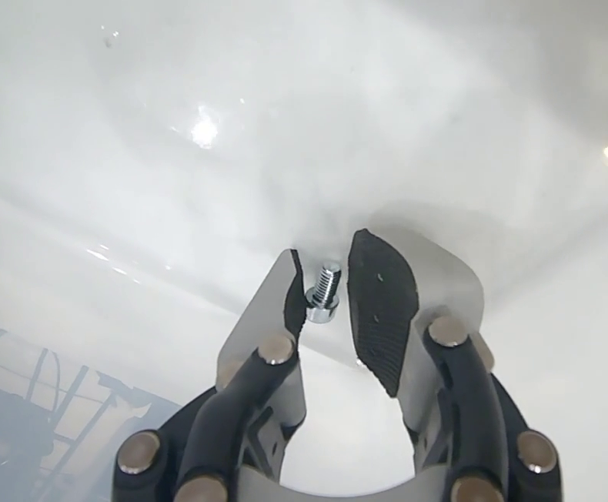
The camera is separated from the surface at (288, 97) by 10.3 centimeters.
The surface at (84, 165) is at a depth of 13.2 centimeters.
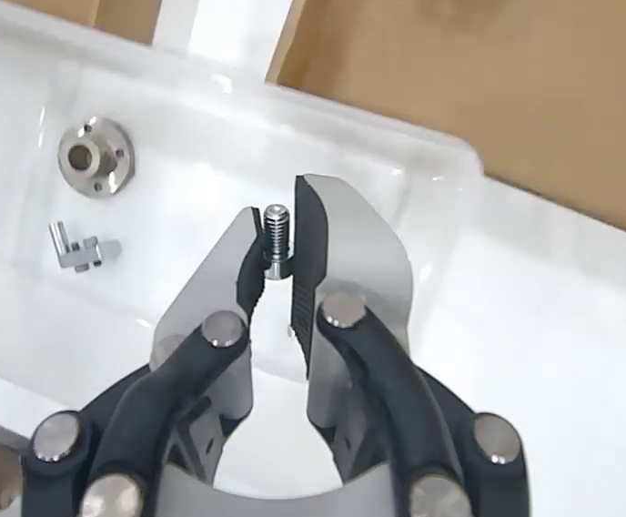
The camera is separated from the metal flange at (95, 157) by 28.2 centimeters.
The surface at (141, 162) is at a depth of 30.9 centimeters.
